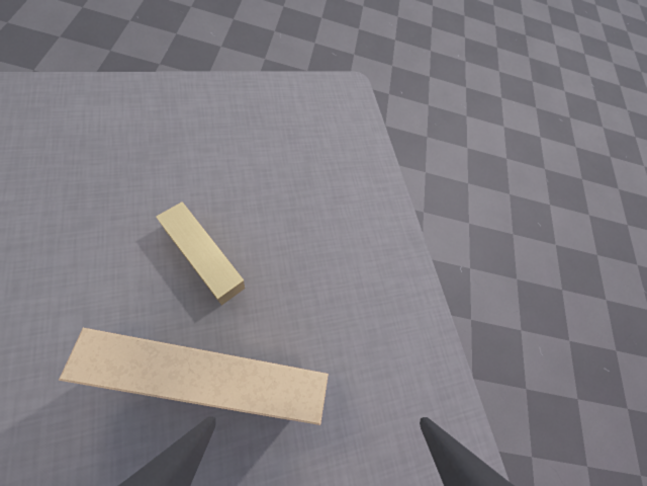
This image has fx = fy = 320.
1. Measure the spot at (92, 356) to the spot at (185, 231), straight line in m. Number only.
0.10
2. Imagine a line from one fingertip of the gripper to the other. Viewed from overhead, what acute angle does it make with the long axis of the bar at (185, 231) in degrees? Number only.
49
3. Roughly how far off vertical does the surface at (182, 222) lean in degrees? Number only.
90
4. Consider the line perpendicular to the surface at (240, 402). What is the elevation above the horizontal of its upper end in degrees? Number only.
90
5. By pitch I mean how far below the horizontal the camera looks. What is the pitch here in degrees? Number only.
65
